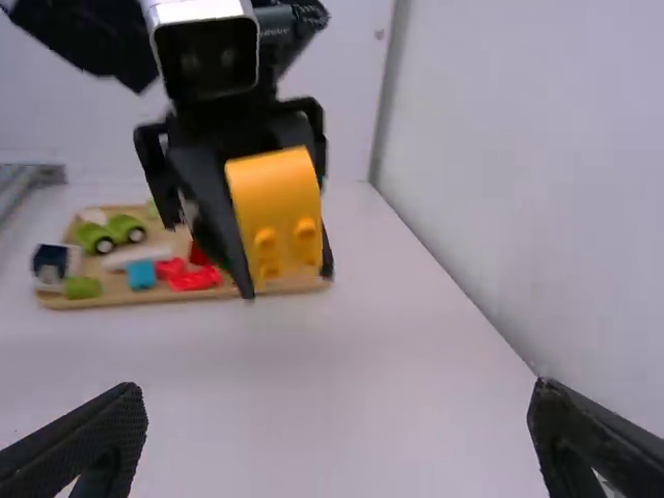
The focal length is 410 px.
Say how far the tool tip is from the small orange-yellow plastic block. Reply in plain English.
Straight-line range from the fingertips to the small orange-yellow plastic block: 0.084 metres.
